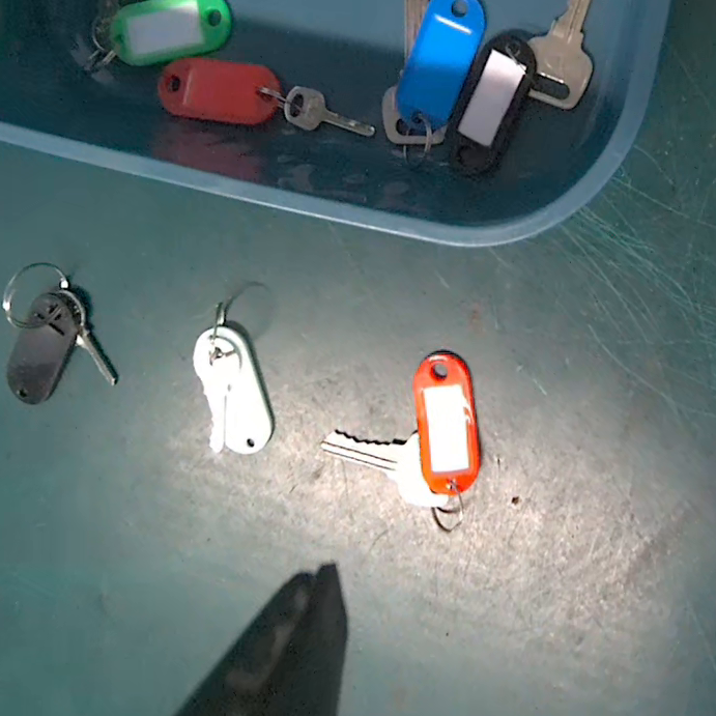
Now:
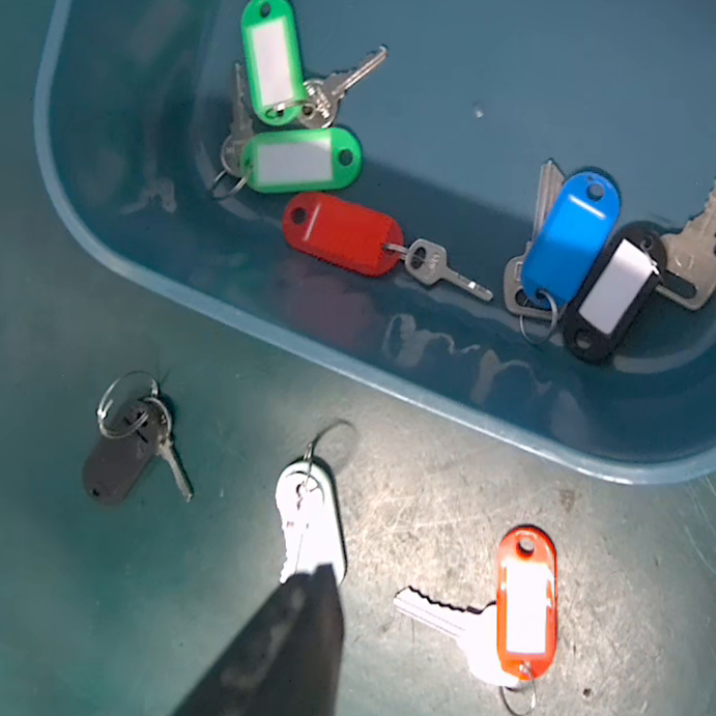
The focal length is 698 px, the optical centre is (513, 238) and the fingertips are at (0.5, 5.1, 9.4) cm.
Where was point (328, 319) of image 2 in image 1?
[213, 162]
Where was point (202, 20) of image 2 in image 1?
out of view
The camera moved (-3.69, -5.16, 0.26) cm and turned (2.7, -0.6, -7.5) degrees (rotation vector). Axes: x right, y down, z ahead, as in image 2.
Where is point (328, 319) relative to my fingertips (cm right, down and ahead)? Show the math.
Same point in image 1: (213, 162)
Lens distortion: small
Corrected for the turn = (213, 162) rotated by (-2.7, 0.6, 7.5) degrees = (233, 158)
Parallax in y = 158 − 319 = -161 px
Pixels from centre = 158 − 238 = -80 px
Depth = (focal length × move down − pixels from centre × move ahead) / parallax = (698 × (-5.16) − (-80) × 0.26) / (-161) = (-3601.68 − (-20.8)) / (-161) = -3580.88 / (-161) = 22.2 cm
Right of the camera ≈ -5.9 cm
Down from the camera ≈ 2.4 cm
From the fingertips = (right, down, depth) − fingertips = (-5.9, 2.4, 22.2) − (0.5, 5.1, 9.4) = (-6.4, -2.7, 12.8) cm
Between the fingers? no
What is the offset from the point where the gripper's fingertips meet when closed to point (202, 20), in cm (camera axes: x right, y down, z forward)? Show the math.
Same point in image 1: out of view, so can't triangulate
Depth ≈ 27.0 cm
Right of the camera ≈ -12.1 cm
Down from the camera ≈ -7.9 cm
From the fingertips = (right, down, depth) − fingertips = (-12.1, -7.9, 27.0) − (0.5, 5.1, 9.4) = (-12.6, -13.0, 17.6) cm
Between the fingers? no
